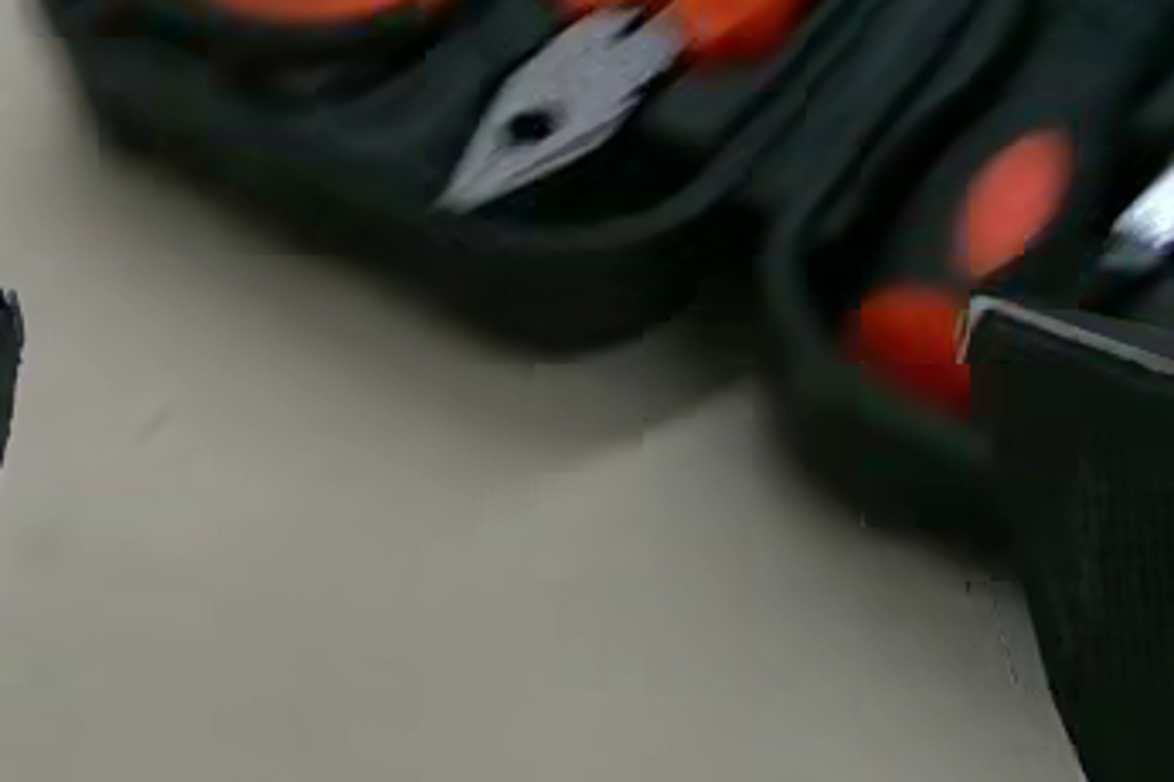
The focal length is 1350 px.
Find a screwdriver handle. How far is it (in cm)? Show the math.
Location: (1012, 198)
Endpoints: (953, 143), (1093, 240)
Size in the image = sqrt((1093 - 953)**2 + (240 - 143)**2) = 170 px
Actual size ~ 2.9 cm
Distance = focal length * actual size / size in the image = 1350 * 2.9 / 170 = 23.0 cm
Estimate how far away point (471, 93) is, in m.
0.26
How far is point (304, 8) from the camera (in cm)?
26.5
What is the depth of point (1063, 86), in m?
0.24
